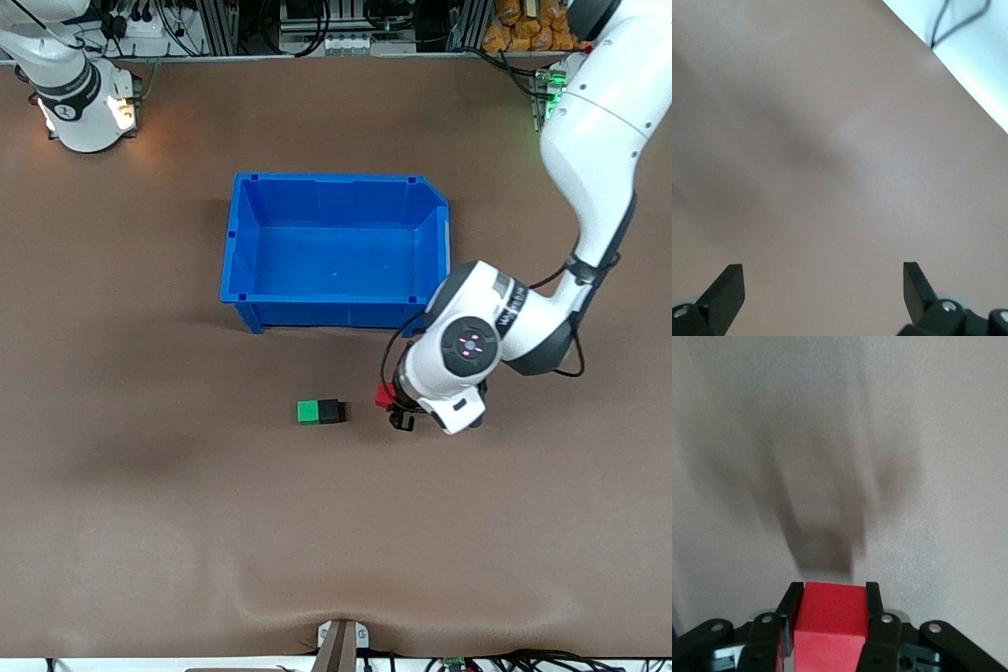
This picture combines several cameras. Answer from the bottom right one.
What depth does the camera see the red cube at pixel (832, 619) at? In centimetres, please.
12.3 centimetres

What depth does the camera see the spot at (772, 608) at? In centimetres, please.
20.3 centimetres

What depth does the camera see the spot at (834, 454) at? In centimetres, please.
16.0 centimetres

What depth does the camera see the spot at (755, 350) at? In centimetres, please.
14.6 centimetres

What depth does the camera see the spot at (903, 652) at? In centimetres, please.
10.4 centimetres

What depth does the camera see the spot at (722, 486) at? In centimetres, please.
17.5 centimetres

